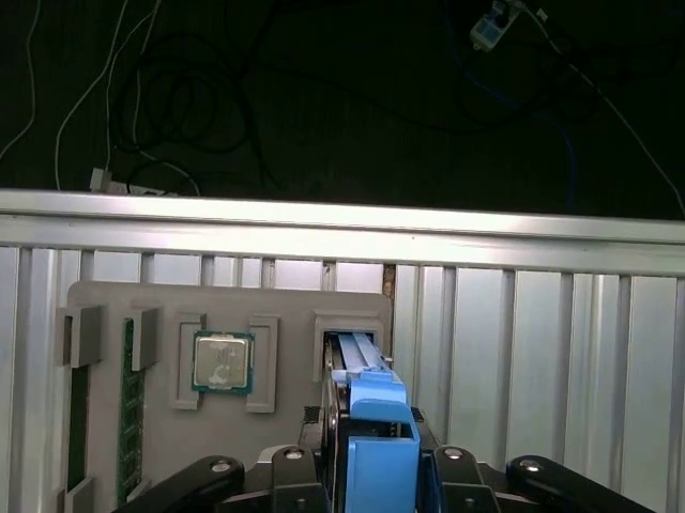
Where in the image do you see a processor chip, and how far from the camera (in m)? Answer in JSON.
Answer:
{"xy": [223, 360], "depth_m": 0.257}

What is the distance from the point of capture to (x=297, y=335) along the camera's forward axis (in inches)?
10.60

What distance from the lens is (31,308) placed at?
0.905 ft

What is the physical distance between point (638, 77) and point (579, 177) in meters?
0.315

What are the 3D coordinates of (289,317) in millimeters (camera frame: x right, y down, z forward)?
(-34, 36, 269)

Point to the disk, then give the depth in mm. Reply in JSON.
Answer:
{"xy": [379, 425], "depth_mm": 120}

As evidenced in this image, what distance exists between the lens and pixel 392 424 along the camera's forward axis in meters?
0.121

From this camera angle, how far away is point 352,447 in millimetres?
115

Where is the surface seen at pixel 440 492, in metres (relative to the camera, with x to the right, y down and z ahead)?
(0.022, 0.051, 0.093)

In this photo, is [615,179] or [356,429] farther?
[615,179]

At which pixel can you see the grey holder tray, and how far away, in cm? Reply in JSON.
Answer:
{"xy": [140, 301], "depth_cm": 26.7}

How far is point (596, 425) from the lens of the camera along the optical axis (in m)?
0.283

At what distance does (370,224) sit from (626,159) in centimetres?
116.7

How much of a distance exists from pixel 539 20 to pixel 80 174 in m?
1.293

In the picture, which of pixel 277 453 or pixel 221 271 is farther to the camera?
pixel 221 271

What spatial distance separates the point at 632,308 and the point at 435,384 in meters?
0.144

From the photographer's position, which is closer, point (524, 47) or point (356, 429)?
point (356, 429)

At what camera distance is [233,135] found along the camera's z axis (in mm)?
1115

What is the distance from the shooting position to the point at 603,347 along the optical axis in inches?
11.16

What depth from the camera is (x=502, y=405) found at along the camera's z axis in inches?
11.10
